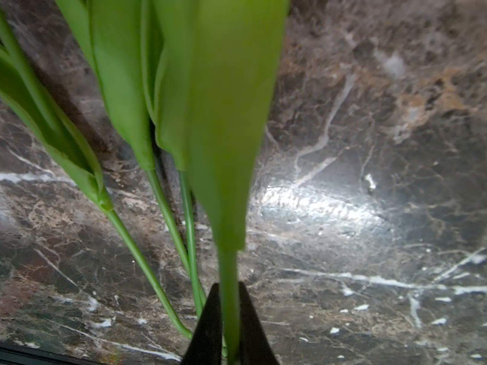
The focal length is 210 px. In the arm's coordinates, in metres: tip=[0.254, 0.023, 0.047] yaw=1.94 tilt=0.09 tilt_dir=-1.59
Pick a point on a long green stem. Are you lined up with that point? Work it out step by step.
Long green stem: pixel (115, 219)
Spot straight below the gripper: (231, 237)
Gap right in the image ≈ -0.065 m
Gap up in the image ≈ 0.017 m
Image right, in the arm's axes = (cos(yaw), sin(yaw)) = (cos(1.94), sin(1.94)) = (-0.361, 0.933)
Image up, in the arm's axes = (-sin(yaw), cos(yaw)) = (-0.933, -0.361)
Move = gap right × image right + gap up × image up = -0.065 × (-0.361, 0.933) + 0.017 × (-0.933, -0.361) = (0.008, -0.067) m
Target = tip + move = (0.254, 0.023) + (0.008, -0.067) = (0.262, -0.044) m
Distance to move = √(0.008² + (-0.067)²) = 0.067 m
Lined up (within 0.02 m)? 0.067 ≥ 0.02, so no
